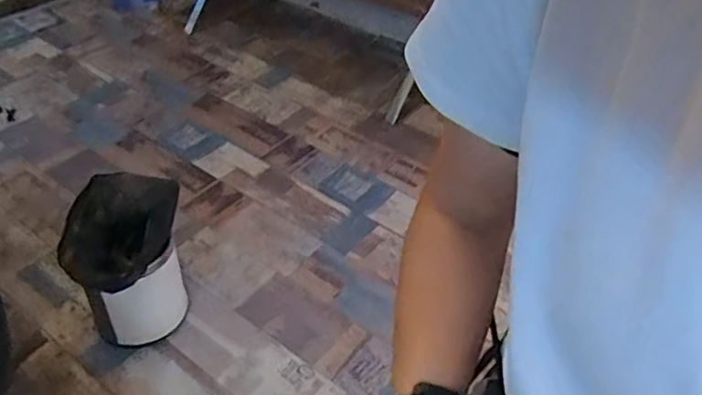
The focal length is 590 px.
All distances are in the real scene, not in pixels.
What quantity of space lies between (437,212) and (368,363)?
3.831 ft

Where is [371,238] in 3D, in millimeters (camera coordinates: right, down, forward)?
(66, 130, 1886)

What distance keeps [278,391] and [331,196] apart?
76.9 centimetres

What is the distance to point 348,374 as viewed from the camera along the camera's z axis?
1465mm

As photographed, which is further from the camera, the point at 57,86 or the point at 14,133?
the point at 57,86

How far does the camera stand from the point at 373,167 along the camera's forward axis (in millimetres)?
2183

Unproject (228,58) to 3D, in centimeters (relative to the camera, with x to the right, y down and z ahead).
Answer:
(-58.9, -66.4, 282.1)

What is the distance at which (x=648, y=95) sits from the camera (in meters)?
0.209

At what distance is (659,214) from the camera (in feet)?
0.685

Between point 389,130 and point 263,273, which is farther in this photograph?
point 389,130

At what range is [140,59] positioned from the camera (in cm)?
259.8

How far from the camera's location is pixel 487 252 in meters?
0.399

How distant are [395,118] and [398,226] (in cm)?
60.9

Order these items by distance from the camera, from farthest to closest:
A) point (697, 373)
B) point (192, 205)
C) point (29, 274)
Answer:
point (192, 205) → point (29, 274) → point (697, 373)

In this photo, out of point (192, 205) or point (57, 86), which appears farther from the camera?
point (57, 86)

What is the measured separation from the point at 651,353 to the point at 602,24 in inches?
4.86

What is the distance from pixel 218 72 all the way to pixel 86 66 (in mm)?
591

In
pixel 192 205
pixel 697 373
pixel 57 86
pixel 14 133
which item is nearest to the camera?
pixel 697 373

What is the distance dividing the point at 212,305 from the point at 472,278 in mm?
1363

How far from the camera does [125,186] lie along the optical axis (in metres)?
1.494

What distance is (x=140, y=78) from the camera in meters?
2.508

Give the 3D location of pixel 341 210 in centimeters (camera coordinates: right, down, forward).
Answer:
(-3.2, 4.4, 195.4)

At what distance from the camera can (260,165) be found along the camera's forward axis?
2.132m
